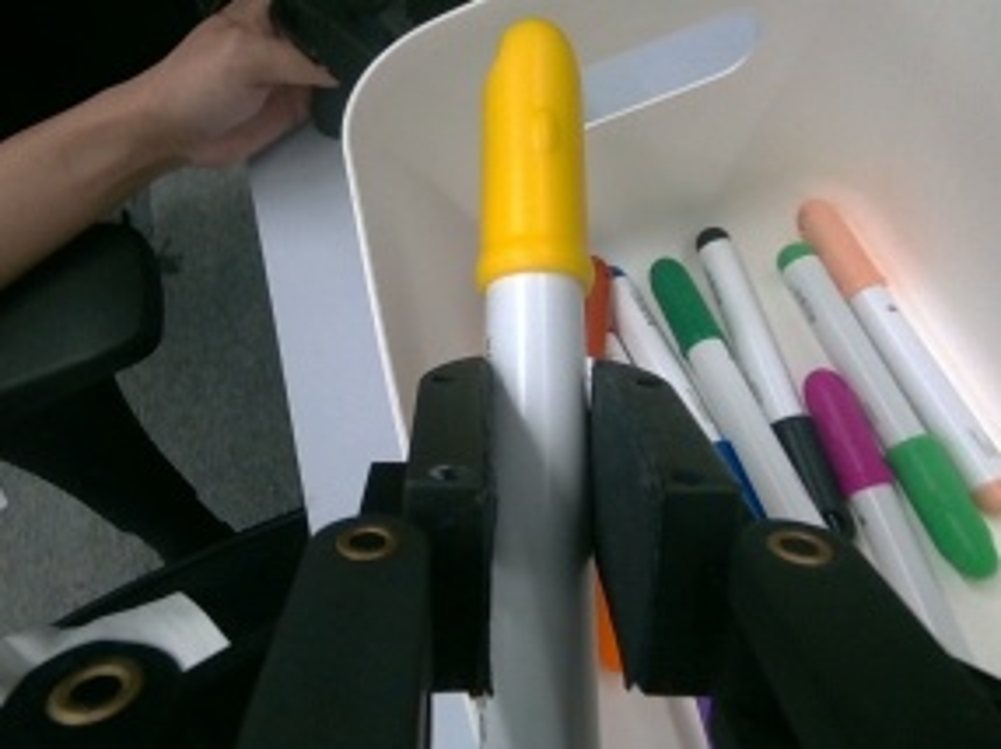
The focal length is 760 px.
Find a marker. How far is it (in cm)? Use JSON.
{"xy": [918, 456], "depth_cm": 25.0}
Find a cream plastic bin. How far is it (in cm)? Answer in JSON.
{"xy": [960, 92], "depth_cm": 22.9}
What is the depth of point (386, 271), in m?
0.194
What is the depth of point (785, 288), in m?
0.299
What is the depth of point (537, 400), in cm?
9.4
